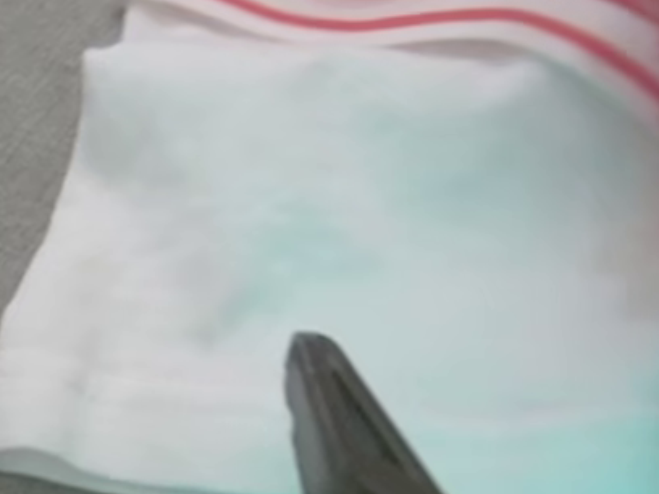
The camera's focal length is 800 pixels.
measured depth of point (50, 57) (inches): 6.6
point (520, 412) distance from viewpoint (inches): 5.0
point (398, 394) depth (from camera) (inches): 5.0
